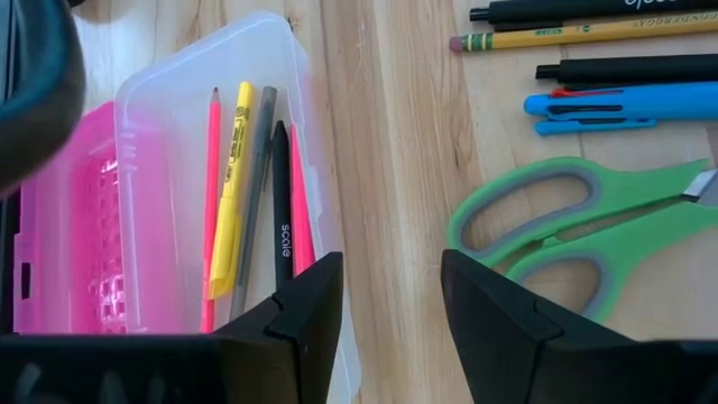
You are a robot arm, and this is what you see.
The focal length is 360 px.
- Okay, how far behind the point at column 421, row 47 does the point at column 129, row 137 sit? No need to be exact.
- Looks like 4 cm.
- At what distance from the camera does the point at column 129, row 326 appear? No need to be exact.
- The point at column 129, row 326 sits about 21 cm away.
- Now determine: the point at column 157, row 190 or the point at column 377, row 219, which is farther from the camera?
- The point at column 157, row 190 sits farther back.
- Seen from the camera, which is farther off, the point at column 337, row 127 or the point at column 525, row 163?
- The point at column 337, row 127 is deeper.
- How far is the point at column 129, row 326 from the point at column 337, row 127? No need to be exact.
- I'd say 17 cm.
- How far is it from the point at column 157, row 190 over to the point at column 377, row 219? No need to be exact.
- Roughly 15 cm in a straight line.
